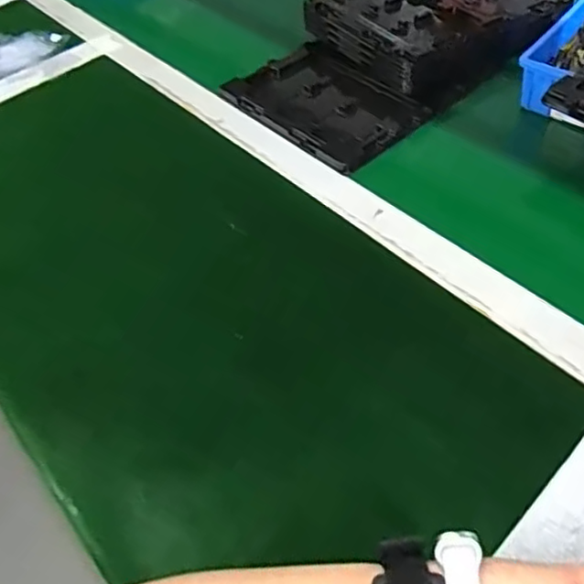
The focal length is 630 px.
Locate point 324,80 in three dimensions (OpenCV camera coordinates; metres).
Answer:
(0.040, -0.261, 0.743)

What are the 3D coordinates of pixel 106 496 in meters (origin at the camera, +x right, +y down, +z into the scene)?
(-0.118, 0.126, 0.459)

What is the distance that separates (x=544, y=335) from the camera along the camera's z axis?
49.2 cm

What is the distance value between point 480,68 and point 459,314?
357 mm

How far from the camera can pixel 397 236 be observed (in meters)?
0.570

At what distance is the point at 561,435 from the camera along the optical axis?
43.9cm

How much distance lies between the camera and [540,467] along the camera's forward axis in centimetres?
43.8

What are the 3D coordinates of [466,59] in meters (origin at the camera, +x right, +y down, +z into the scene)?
(0.201, -0.267, 0.678)

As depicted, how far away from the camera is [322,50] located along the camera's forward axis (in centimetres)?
77.5

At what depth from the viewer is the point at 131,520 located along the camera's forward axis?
0.454 meters

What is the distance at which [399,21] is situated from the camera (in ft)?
2.385

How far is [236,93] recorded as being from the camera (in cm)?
72.8

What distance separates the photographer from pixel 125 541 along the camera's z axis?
44.9cm
